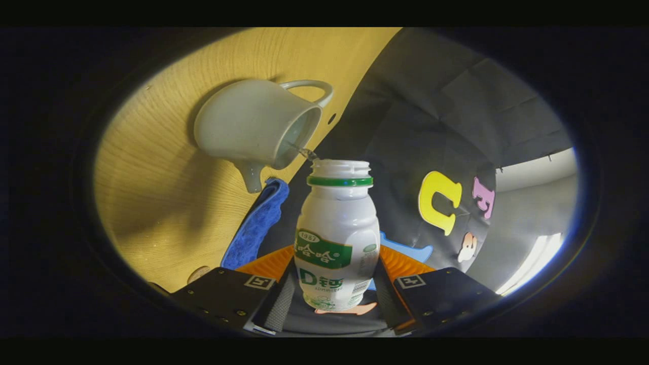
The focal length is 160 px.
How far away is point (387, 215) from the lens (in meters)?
0.581

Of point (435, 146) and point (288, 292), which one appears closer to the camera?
point (288, 292)

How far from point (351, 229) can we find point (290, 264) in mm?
60

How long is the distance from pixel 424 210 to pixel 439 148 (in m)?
0.352

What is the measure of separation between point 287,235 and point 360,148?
483 millimetres

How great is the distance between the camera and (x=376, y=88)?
46.4 cm

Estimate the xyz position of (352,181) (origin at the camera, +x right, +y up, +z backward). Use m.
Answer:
(0.016, 0.009, -0.085)

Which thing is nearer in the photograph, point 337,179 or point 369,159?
point 337,179

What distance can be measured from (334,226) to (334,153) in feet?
1.916

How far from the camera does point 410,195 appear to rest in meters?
0.595

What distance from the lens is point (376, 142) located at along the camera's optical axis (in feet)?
1.933

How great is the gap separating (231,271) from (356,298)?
4.28 inches

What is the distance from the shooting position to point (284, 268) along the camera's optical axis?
0.096m

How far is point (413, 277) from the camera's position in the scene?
6.7 centimetres

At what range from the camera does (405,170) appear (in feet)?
1.995

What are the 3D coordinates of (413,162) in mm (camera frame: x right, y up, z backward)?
(404, 166, -592)

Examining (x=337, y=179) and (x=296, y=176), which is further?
(x=296, y=176)

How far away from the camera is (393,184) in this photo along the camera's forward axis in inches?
23.76

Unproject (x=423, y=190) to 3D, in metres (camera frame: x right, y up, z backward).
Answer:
(0.439, 0.022, -0.578)

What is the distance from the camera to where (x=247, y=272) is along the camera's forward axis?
0.082m

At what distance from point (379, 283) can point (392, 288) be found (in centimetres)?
3.2
